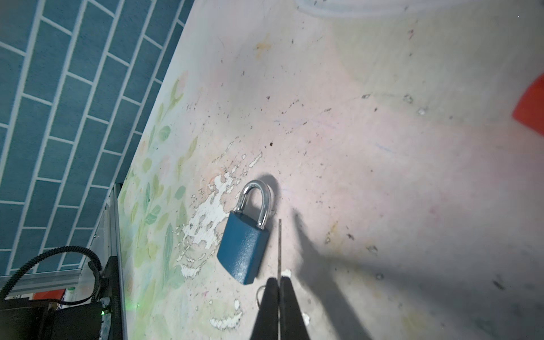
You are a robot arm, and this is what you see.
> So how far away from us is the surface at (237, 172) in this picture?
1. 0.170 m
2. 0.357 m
1. 0.170 m
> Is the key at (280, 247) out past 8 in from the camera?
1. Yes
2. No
2. No
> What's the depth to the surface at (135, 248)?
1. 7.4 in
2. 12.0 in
2. 12.0 in
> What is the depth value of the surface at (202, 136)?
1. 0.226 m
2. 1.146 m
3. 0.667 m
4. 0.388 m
1. 0.226 m
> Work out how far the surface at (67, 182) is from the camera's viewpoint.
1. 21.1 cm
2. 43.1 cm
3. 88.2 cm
2. 43.1 cm
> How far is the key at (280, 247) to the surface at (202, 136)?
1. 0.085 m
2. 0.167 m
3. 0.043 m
2. 0.167 m
